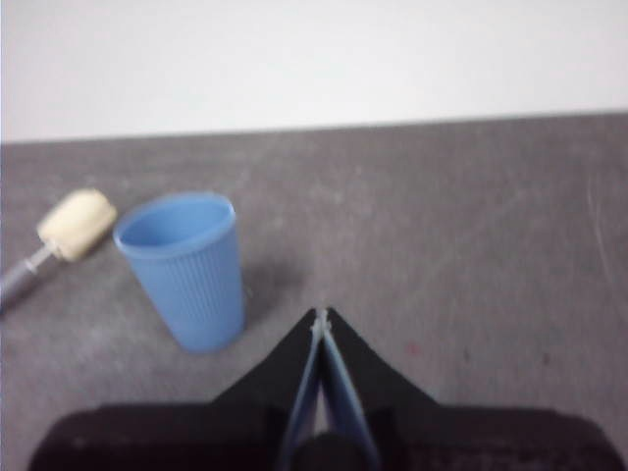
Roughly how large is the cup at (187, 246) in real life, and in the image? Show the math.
Real size ≈ 12.2 cm
Opposite edges: (158, 199), (240, 331)
Size in the image = √((240 − 158)² + (331 − 199)²) = 155 px
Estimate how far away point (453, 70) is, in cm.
69.2
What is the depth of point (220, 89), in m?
0.76
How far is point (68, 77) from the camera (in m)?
0.78
